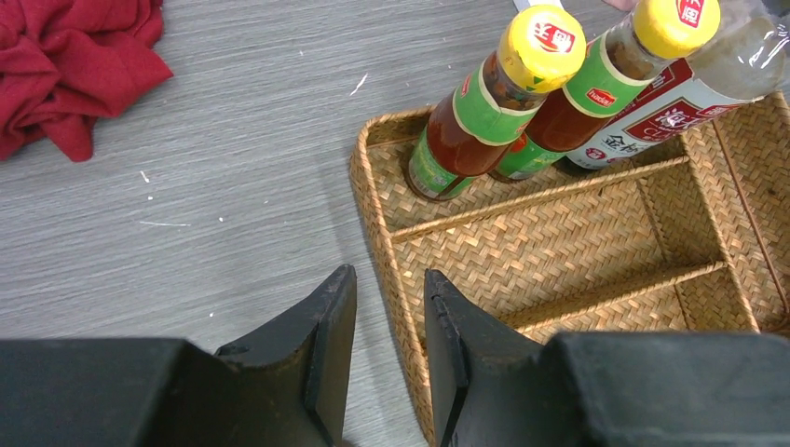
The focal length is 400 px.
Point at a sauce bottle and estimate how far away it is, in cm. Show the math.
Location: (478, 120)
Endpoints: (465, 80), (523, 130)
Apparent span = sqrt((523 - 465)^2 + (130 - 80)^2) = 77 px
True span: about 3.8 cm
Distance = focal length * true span / apparent span = 400 * 3.8 / 77 = 19.7 cm
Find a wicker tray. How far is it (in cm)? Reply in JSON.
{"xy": [602, 251], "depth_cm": 35.1}
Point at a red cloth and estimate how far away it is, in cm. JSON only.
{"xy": [80, 65], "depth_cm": 27.3}
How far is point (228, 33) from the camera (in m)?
0.336
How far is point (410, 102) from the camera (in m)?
0.348
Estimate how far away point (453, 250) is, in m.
0.333
